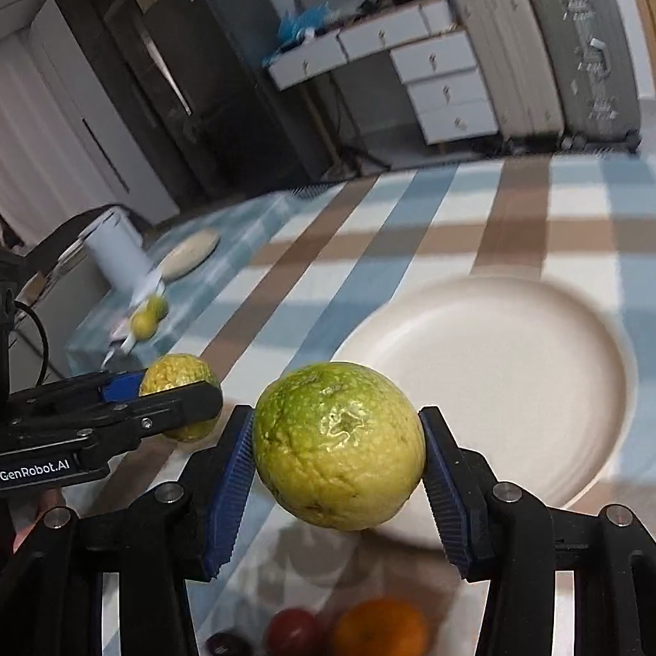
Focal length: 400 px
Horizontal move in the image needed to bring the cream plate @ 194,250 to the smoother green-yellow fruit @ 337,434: right.
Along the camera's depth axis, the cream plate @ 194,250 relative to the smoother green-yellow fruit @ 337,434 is farther.
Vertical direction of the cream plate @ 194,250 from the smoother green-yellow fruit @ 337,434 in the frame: up
